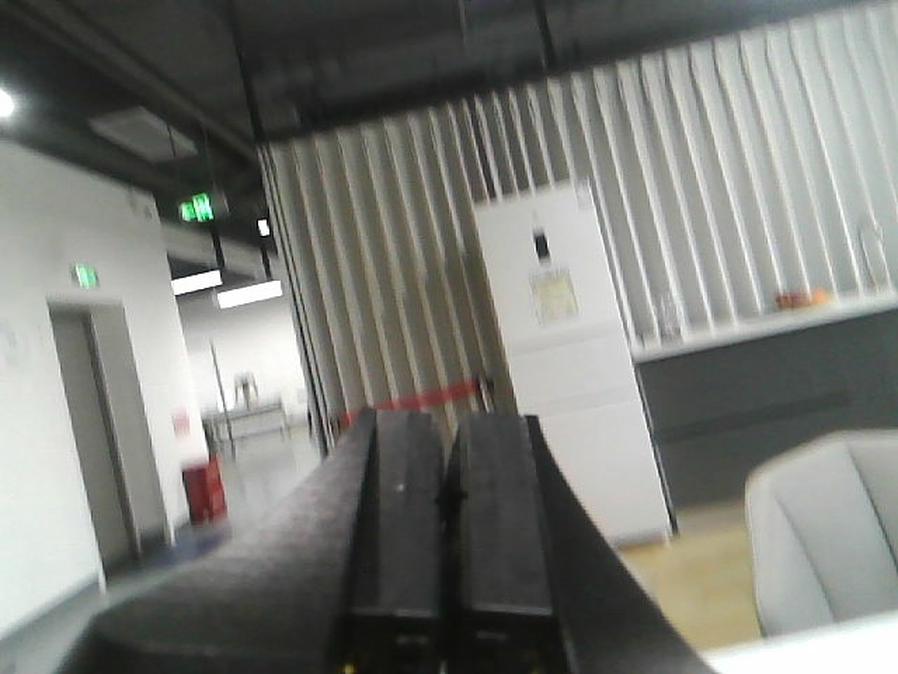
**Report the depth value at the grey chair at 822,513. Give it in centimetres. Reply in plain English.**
In this image, the depth of the grey chair at 822,513 is roughly 105.9 centimeters.

